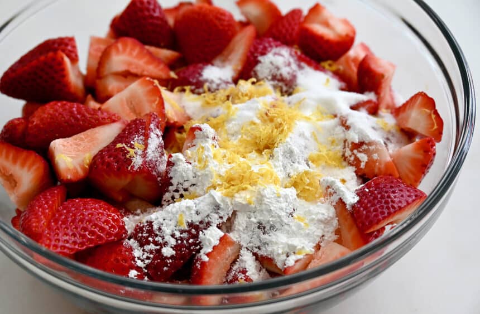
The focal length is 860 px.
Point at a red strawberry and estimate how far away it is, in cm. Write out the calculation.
Pixel: (63, 122)
Edges: (26, 131), (118, 116)
Apparent span = √((118 − 26)² + (131 − 116)²) = 93 px
Real span ≈ 3.7 cm
Depth = focal length × real span / apparent span = 860 × 3.7 / 93 = 34.2 cm
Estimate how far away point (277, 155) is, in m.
0.33
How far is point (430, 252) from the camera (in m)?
0.36
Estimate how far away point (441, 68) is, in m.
0.38
